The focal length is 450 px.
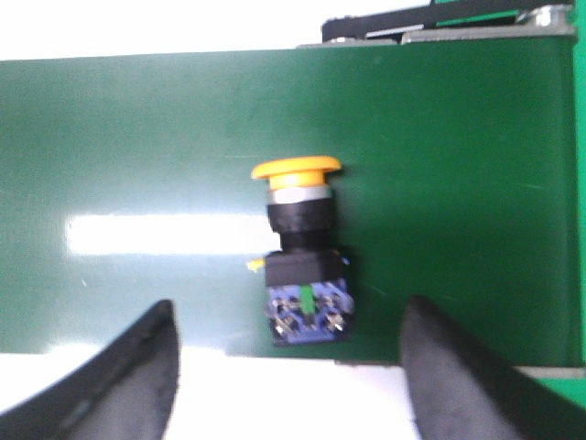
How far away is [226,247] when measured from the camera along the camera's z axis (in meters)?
0.217

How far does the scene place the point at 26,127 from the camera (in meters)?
0.228

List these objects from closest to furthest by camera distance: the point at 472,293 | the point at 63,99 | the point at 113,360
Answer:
1. the point at 113,360
2. the point at 472,293
3. the point at 63,99

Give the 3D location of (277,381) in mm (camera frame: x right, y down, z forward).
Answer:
(-6, 82, 217)

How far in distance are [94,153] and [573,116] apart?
0.748 ft

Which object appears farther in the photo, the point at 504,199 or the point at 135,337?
the point at 504,199

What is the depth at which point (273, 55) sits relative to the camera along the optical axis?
8.67 inches

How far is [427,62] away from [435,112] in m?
0.024

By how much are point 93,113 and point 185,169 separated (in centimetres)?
5.4

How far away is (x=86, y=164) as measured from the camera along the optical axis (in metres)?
0.225

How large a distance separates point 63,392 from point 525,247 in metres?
0.195

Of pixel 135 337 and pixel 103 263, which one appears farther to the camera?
pixel 103 263

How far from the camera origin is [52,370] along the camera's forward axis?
0.722 feet

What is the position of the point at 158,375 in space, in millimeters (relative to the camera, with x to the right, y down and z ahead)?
(-26, 32, 89)

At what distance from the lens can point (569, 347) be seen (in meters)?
0.201

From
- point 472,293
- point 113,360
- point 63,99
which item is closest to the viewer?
point 113,360

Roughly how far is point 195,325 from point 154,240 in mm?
46

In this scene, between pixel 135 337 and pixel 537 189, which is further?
pixel 537 189

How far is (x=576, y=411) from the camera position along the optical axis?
0.066 m

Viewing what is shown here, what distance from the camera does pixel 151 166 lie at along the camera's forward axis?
0.729 feet

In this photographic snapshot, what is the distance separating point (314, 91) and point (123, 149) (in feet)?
0.323

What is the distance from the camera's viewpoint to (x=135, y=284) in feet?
0.721

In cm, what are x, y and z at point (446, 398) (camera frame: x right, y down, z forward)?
(2.8, 3.4, 8.1)
